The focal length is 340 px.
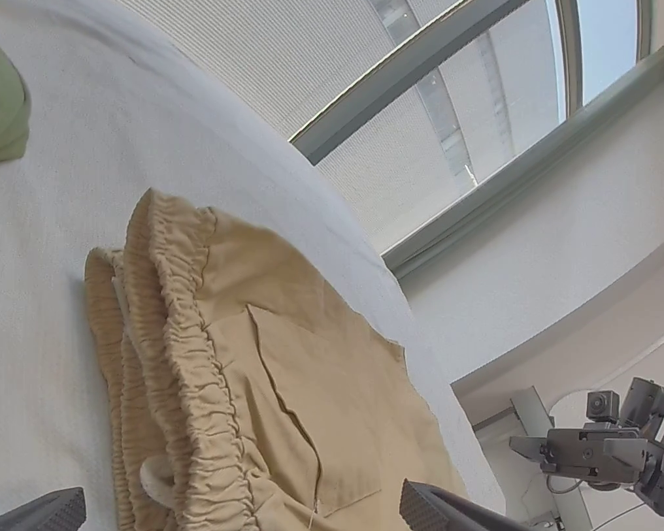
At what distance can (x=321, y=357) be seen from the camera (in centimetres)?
25.0

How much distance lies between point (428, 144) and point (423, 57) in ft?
1.637

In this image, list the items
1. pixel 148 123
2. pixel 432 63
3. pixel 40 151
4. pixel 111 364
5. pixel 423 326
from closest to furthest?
1. pixel 111 364
2. pixel 40 151
3. pixel 148 123
4. pixel 432 63
5. pixel 423 326

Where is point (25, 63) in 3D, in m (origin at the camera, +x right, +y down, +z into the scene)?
(-0.225, -0.178, 0.181)

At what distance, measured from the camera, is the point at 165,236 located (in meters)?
0.120

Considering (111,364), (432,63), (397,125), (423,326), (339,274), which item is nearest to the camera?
(111,364)

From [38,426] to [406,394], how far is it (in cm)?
42.8

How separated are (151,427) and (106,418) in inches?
1.01

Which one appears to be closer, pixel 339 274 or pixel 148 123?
pixel 148 123

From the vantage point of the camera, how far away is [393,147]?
5.570ft

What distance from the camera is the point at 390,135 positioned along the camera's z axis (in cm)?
163.8

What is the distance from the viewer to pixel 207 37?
103.5 centimetres

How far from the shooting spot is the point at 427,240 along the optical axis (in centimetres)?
210.6

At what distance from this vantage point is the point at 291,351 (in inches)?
8.12

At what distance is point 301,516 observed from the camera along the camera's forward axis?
0.363 feet

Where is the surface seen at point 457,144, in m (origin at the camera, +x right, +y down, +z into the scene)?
(0.695, -0.655, 1.848)

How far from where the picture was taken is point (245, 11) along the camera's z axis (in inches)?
40.61

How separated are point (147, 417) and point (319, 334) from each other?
0.176 metres

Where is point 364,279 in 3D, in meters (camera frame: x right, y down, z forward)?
(0.070, 0.028, 0.744)

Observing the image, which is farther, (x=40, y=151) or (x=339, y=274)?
(x=339, y=274)

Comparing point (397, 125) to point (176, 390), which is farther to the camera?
point (397, 125)

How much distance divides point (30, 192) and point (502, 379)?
9.004ft

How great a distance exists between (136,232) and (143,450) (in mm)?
83
